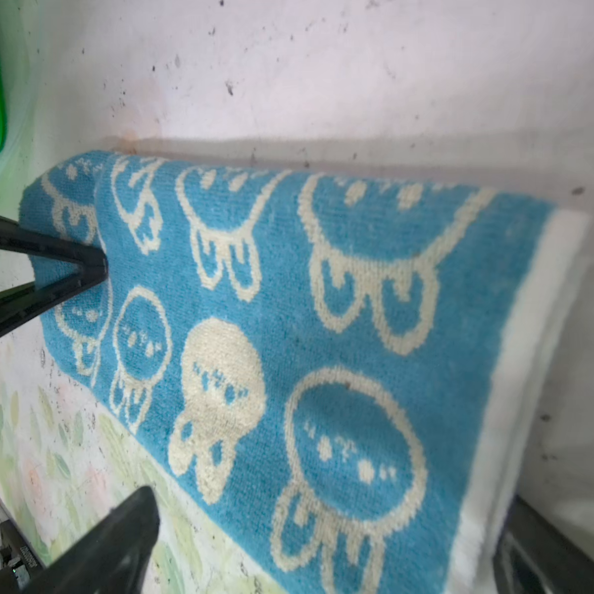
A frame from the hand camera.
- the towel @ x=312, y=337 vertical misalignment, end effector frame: up: 3 centimeters
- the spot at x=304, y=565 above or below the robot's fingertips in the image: below
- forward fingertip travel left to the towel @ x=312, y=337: 3 centimeters
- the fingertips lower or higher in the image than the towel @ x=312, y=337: lower
